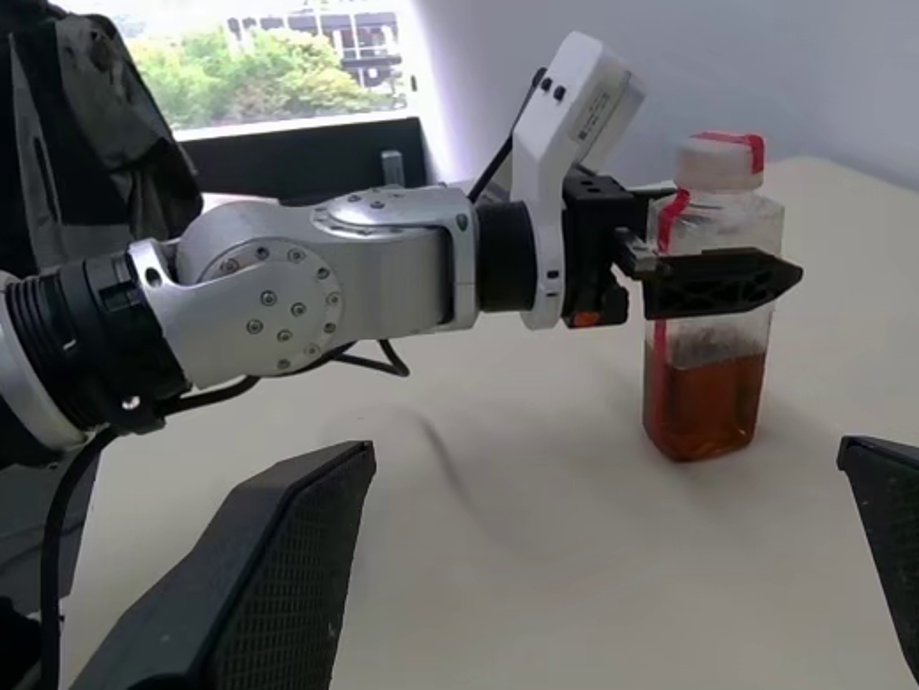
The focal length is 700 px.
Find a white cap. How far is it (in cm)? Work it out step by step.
Location: (718, 161)
Edges: (677, 158), (763, 166)
Apparent size = √((763 - 677)² + (166 - 158)²) = 86 px
Real size ≈ 3.8 cm
Depth = focal length × real size / apparent size = 700 × 3.8 / 86 = 30.9 cm
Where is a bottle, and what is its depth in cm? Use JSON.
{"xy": [702, 383], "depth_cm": 34.5}
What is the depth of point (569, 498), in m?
0.346
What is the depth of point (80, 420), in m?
0.258
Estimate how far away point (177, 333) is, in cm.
25.3
